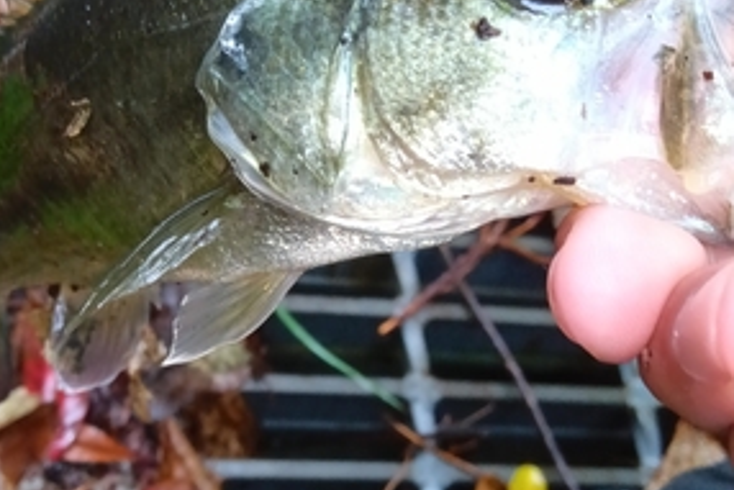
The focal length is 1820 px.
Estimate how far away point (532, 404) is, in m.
0.752
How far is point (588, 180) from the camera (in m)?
0.447
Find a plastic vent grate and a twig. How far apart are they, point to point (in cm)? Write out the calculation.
Plastic vent grate: at (440, 401), depth ~ 75.9 cm
Twig: at (522, 386), depth ~ 75.1 cm
Offset in the image plane ~ 3.4 cm
Depth offset = 75.9 - 75.1 = 0.8 cm
Total distance = sqrt(offset in the image plane**2 + depth offset**2) = sqrt(3.4**2 + 0.8**2) = 3.5 cm
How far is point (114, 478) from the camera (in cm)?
71.0
